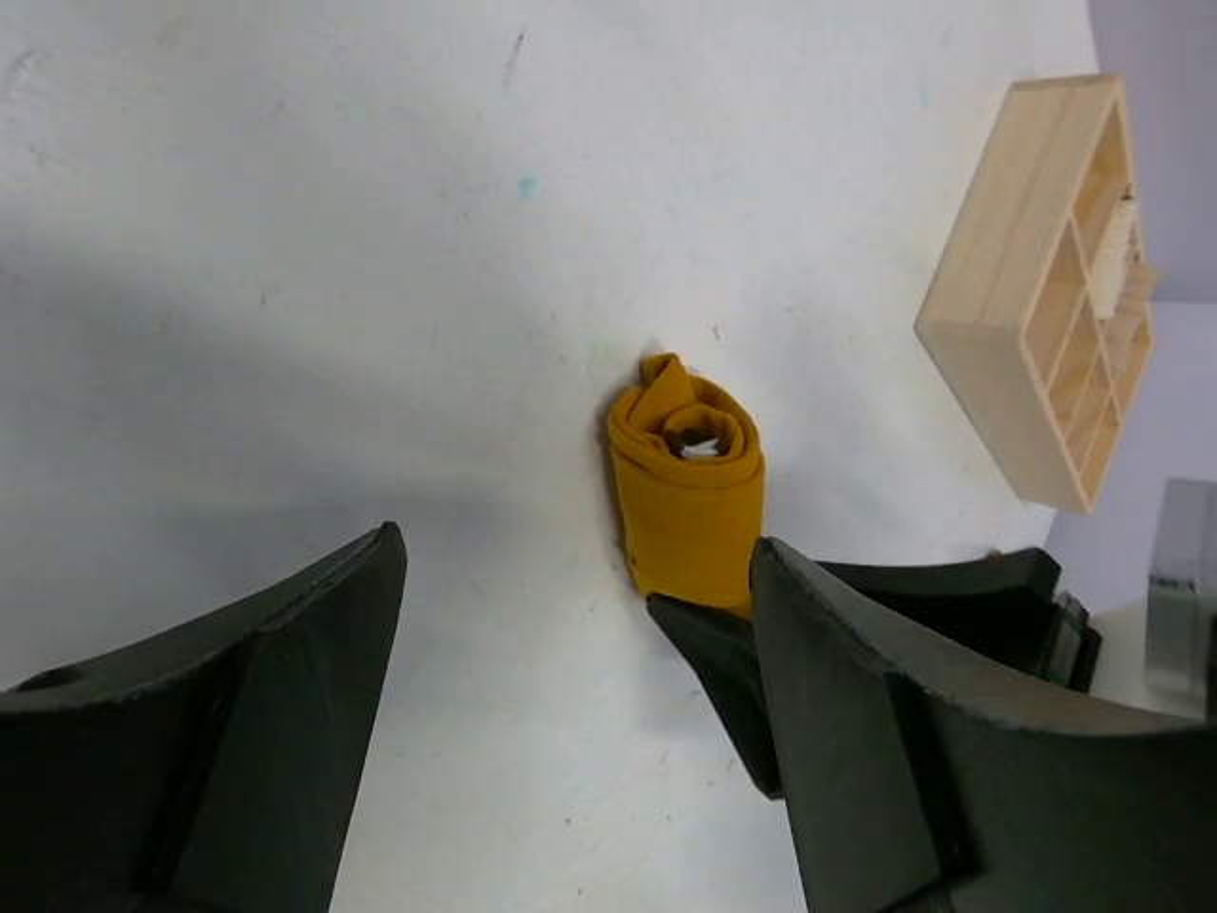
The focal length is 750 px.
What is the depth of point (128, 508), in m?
0.16
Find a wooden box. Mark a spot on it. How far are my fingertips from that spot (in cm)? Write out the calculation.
Where the fingertips would meet: at (576, 550), depth ≈ 14.9 cm
Wooden box: at (1041, 369), depth ≈ 42.6 cm
Forward = object depth − fingertip depth = 42.6 − 14.9 = 27.7 cm
Right of the fingertips ≈ 25.7 cm
Down from the fingertips ≈ -7.0 cm
Total distance = √(forward² + right² + down²) = √(27.7² + 25.7² + (-7.0)²) = 38.4 cm
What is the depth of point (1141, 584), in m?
0.70
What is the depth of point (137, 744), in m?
0.07
